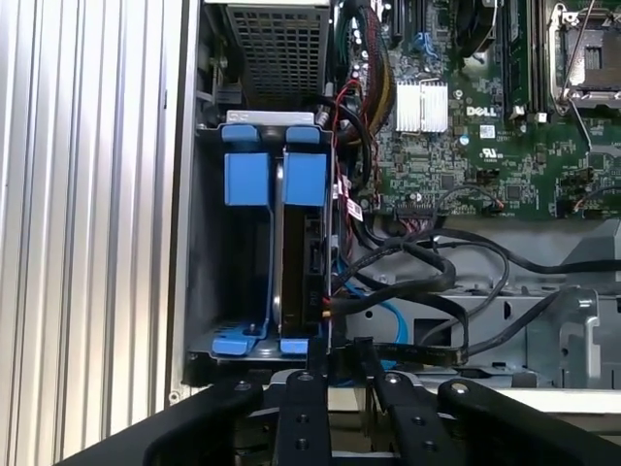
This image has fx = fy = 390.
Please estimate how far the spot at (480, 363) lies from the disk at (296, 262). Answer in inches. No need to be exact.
6 inches
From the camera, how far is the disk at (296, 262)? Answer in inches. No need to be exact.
8 inches
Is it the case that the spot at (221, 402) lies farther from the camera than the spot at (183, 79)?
no
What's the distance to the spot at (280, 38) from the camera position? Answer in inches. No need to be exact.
9 inches
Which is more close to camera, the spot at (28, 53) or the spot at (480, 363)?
the spot at (480, 363)
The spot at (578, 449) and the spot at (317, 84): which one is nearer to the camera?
the spot at (578, 449)
